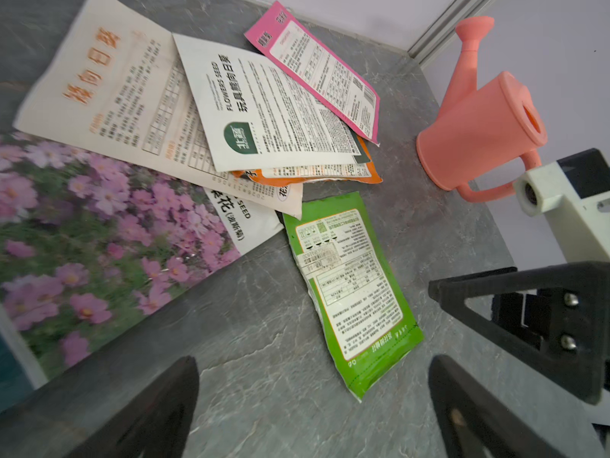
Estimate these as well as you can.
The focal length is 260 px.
Could you estimate how far pixel column 191, row 100 is from the camera? (in inches) No need to be exact. Answer in JSON.
=> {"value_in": 8}
Taking depth into account, what's the distance between pixel column 235, row 443 and pixel column 191, row 100? (in inches) No need to be exact. Answer in JSON.
=> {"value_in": 9}
Quick one: how much further out is pixel column 559, row 231 than pixel column 38, row 278? (in inches) No need to be exact. Answer in JSON.
=> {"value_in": 2}
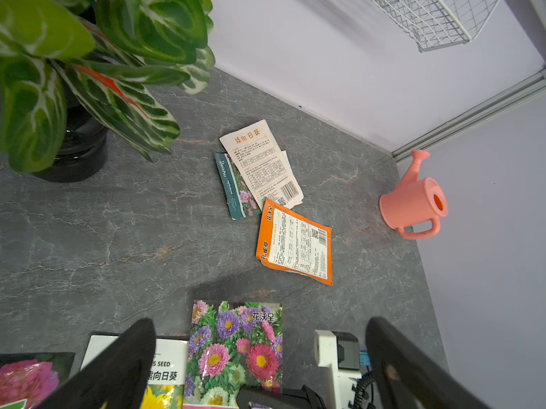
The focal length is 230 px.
Could you estimate how far pixel column 402, row 325 is from the camera? (in inches) No need to be exact. Answer in JSON.
=> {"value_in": 21}
Taking depth into account, what's the distance between pixel column 96, row 97 and pixel column 402, row 325? (in inches) No need to be exact. Answer in JSON.
=> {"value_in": 26}
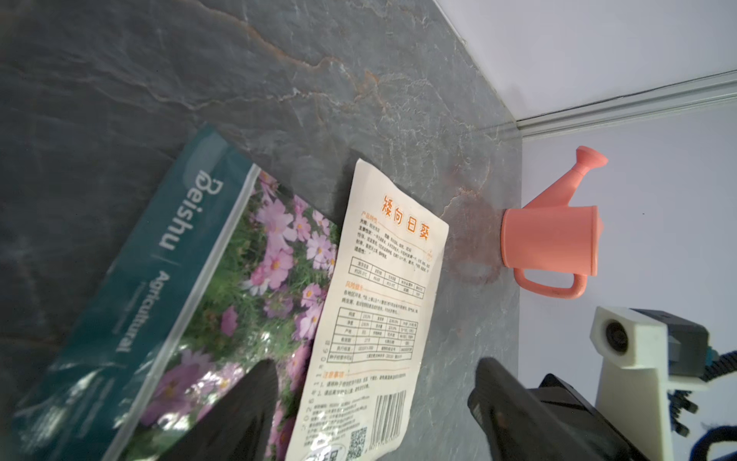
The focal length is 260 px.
Could you estimate how far pixel column 244, row 215 is from the camera? (in inches) No need to be exact. Answer in JSON.
=> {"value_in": 4}
Taking depth into account, what's the distance between pixel column 643, row 322 and pixel column 303, row 204? (in inches) No need to be exact. Answer in JSON.
=> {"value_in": 8}
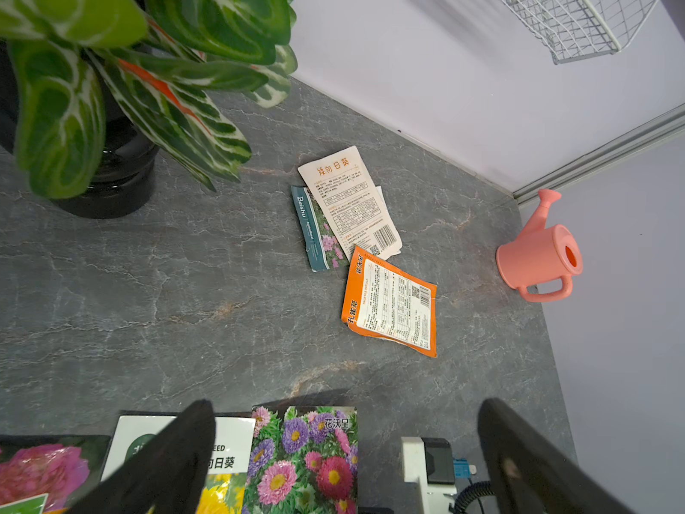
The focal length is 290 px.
Could you estimate how far pixel column 49, row 236 is from the camera? (in inches) No need to be exact. Answer in JSON.
=> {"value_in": 10}
Taking depth into account, what's the distance between pixel column 310, row 459 and pixel column 317, row 154? (in inches) No need to be exact. Answer in JSON.
=> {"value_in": 15}
